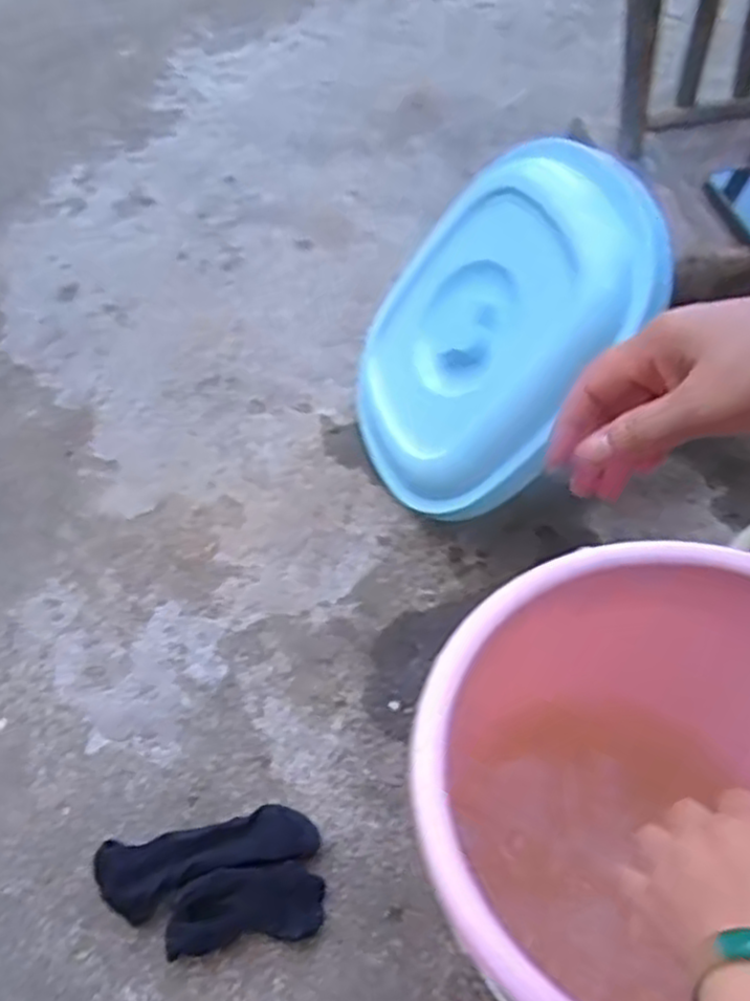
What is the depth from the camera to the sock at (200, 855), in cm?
71.5
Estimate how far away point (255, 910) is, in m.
0.67
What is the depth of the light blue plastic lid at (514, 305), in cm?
80.4
